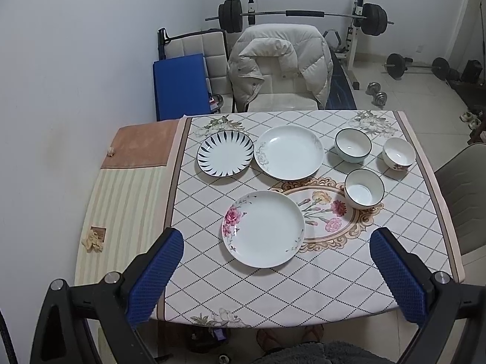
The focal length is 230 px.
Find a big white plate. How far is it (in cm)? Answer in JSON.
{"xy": [289, 152], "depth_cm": 67.6}
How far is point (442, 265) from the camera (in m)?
0.443
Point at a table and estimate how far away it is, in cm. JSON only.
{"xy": [415, 244], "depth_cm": 48.5}
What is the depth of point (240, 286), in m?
0.458
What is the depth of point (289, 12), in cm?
156.8
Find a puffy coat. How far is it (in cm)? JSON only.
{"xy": [284, 64], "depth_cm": 113.7}
